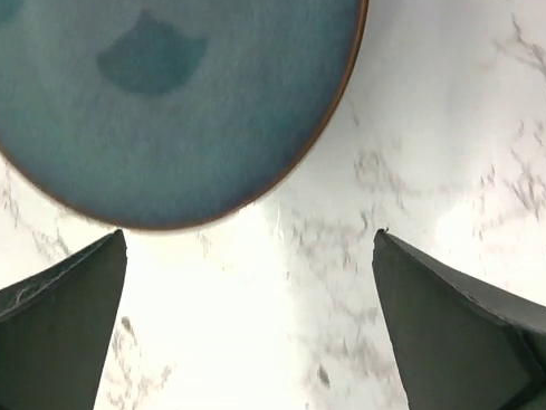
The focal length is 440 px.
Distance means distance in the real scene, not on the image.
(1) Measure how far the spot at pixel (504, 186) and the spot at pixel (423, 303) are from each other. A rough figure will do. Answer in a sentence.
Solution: I'd say 11 cm.
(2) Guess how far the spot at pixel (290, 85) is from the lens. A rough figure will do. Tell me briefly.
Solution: About 18 cm from the camera.
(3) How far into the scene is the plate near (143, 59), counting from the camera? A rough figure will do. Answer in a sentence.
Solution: It's about 21 cm away.
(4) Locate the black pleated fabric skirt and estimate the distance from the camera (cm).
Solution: The camera can't see the black pleated fabric skirt from here.
